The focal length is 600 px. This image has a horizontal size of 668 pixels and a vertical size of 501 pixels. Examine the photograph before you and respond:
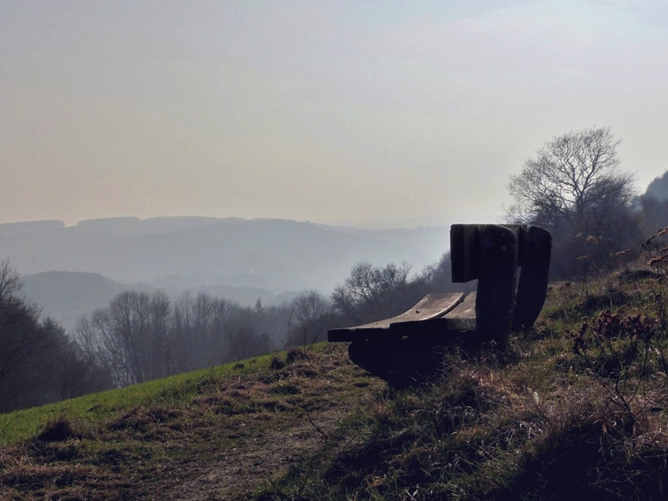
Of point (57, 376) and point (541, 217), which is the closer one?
point (541, 217)

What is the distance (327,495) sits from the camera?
3478mm

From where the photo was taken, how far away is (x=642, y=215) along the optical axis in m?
24.3

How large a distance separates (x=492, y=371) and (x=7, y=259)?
35238mm

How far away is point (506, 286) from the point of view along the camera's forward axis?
542 cm

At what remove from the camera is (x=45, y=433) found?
5.40 m

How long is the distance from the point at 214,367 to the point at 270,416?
4.85m

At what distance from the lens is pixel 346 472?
12.3 feet

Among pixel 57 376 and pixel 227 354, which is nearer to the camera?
pixel 57 376

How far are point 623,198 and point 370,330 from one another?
22006mm

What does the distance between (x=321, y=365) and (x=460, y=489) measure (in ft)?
16.0

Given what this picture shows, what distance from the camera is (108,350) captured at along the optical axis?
68.9m

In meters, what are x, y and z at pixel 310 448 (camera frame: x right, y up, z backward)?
(-0.18, -1.52, -4.62)

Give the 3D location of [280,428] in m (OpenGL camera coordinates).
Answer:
(-0.49, -1.61, -5.45)

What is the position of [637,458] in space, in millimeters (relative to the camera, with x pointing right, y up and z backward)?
(1489, -1023, -2956)

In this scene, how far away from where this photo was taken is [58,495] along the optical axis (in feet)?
13.6

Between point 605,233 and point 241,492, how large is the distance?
16.7 m

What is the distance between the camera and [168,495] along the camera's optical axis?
4059 mm

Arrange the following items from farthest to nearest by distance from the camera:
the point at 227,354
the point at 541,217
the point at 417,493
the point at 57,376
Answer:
the point at 227,354
the point at 57,376
the point at 541,217
the point at 417,493

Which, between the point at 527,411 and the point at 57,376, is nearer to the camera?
the point at 527,411

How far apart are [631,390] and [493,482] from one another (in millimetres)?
1328

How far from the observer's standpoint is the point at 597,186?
2415cm

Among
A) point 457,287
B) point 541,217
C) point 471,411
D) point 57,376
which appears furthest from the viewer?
point 57,376
